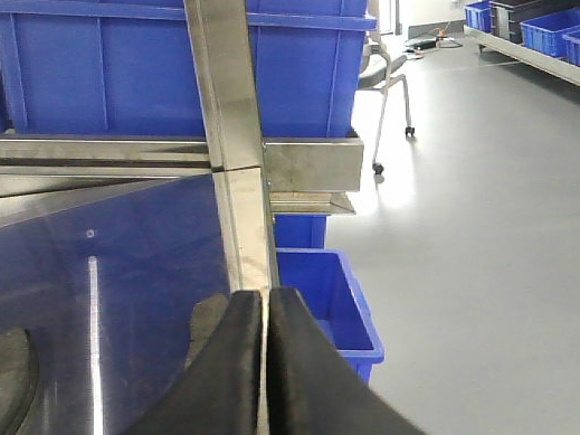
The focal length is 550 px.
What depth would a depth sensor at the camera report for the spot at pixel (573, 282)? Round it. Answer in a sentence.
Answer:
The depth at the spot at pixel (573, 282) is 1.9 metres.
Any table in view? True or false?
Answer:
true
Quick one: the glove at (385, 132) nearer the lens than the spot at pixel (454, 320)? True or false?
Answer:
There isn't a glove in this view.
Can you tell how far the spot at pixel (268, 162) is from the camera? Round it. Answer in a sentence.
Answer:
Along the camera's viewing axis, the spot at pixel (268, 162) is 0.7 metres out.
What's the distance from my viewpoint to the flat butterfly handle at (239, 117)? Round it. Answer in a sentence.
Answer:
There isn't a flat butterfly handle in this view.
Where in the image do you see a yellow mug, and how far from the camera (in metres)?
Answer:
I can't answer that: there isn't a yellow mug in the photo.
